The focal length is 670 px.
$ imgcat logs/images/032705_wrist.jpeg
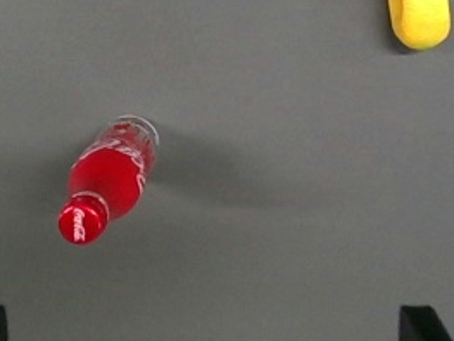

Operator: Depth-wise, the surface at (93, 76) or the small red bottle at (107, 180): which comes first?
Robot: the small red bottle at (107, 180)
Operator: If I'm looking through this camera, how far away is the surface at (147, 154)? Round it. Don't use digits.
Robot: twenty-one inches
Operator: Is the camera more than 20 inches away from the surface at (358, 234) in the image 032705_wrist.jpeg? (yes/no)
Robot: yes
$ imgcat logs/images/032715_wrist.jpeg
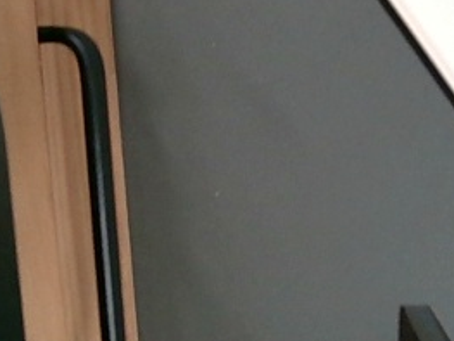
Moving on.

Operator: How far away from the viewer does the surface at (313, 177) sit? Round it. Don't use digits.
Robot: fifteen inches
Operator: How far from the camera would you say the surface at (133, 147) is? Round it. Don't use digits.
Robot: sixteen inches
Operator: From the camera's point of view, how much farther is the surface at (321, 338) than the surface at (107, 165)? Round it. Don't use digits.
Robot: five inches
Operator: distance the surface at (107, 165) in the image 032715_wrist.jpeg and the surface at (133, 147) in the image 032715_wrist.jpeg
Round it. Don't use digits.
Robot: five inches
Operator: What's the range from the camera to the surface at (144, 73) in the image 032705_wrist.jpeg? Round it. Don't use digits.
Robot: twenty-two inches
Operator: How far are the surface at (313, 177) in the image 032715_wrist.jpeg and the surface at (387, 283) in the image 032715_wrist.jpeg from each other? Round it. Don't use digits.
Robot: three inches
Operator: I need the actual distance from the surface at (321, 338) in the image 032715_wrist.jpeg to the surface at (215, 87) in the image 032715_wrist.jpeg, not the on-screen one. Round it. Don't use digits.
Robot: six inches
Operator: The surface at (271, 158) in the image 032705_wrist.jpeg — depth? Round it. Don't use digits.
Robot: twenty-three inches
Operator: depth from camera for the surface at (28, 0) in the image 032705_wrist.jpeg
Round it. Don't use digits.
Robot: twenty-two inches
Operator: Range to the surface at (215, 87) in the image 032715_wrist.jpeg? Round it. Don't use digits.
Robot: fifteen inches
